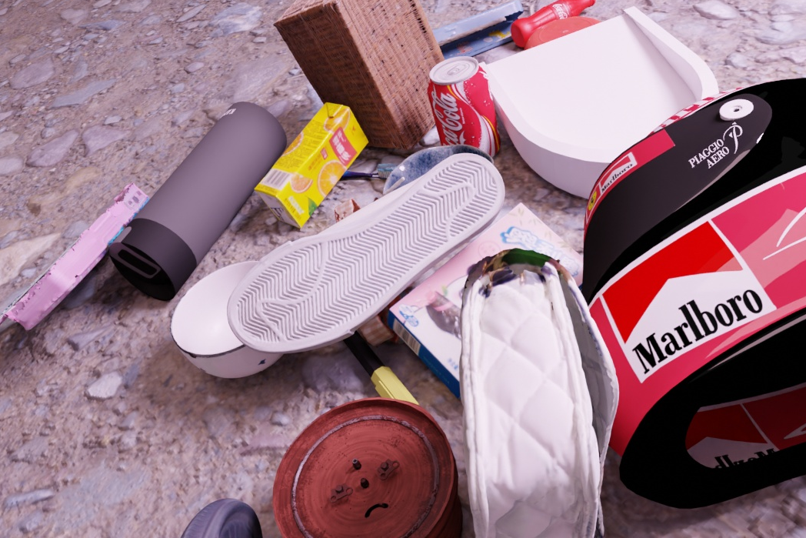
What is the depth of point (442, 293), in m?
0.554
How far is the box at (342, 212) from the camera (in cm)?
65.7
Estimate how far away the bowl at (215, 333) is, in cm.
63.1
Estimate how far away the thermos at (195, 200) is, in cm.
78.7
